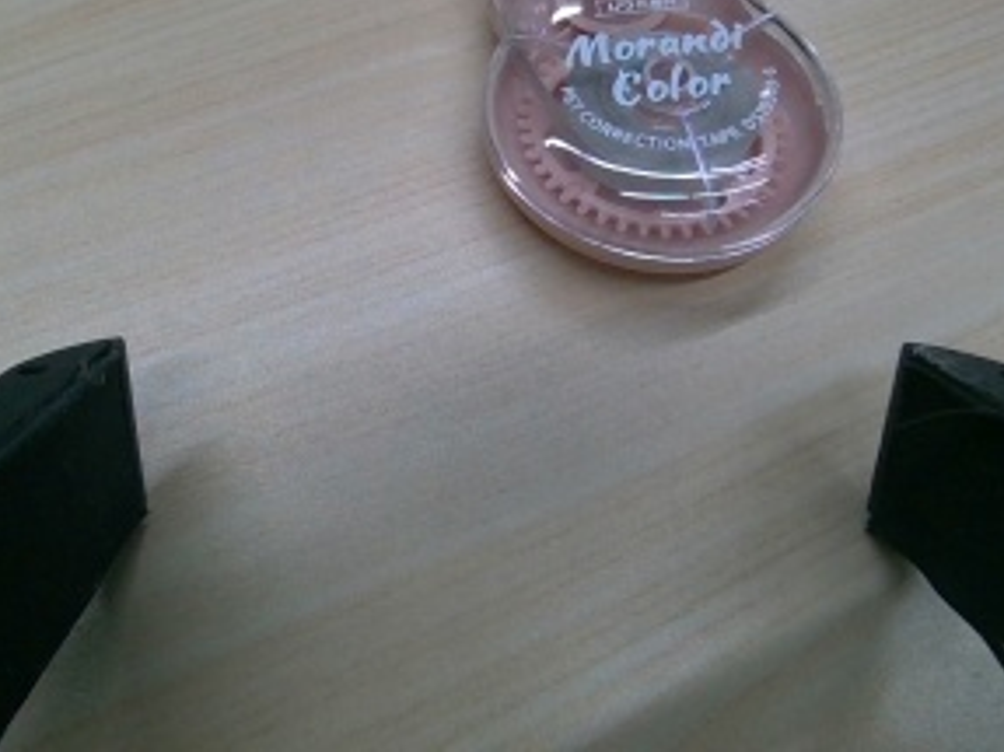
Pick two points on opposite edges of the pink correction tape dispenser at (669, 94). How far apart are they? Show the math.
Actual size ≈ 5.2 cm
Endpoints: (488, 94), (837, 94)
Apparent size = 837 - 488 = 349 px
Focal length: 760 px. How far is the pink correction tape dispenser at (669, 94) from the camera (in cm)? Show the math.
Depth = focal length * actual size / apparent size = 760 * 5.2 / 349 = 11.3 cm
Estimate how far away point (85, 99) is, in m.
0.126
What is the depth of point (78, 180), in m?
0.119
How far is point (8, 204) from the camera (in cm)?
11.7
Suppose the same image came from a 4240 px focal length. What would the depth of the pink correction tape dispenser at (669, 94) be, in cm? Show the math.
Depth = focal length * actual size / apparent size = 4240 * 5.2 / 349 = 63.2 cm
